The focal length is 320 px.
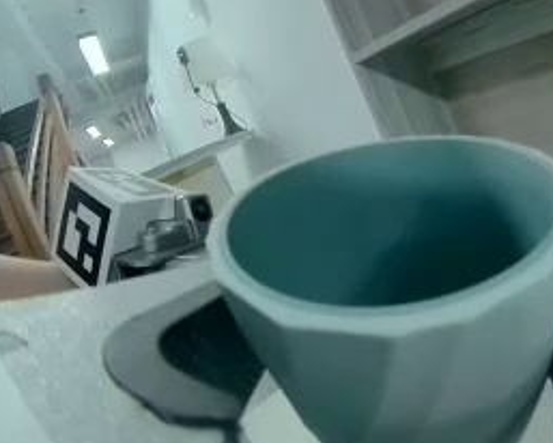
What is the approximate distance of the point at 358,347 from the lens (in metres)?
0.060

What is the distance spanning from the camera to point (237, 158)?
1737mm

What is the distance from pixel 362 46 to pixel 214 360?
382 millimetres

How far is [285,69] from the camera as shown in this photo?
840 millimetres

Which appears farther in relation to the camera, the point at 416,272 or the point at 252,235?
the point at 416,272

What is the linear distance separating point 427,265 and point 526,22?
321 millimetres

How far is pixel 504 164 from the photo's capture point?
8.1cm

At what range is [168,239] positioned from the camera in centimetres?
24.1

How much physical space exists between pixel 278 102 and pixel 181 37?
1150mm

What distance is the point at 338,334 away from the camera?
61mm

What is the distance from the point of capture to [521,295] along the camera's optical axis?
0.159ft

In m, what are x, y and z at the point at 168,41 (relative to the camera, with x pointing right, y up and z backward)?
(-0.834, 1.166, -2.149)

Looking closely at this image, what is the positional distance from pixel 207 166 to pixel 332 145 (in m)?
0.330

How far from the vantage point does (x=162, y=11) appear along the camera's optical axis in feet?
6.627

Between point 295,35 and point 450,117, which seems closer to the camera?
point 450,117

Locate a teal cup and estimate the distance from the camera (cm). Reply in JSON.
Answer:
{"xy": [394, 278], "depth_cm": 12.2}

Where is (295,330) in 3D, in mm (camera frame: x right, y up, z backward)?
(3, -21, -66)

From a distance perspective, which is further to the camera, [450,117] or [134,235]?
[450,117]
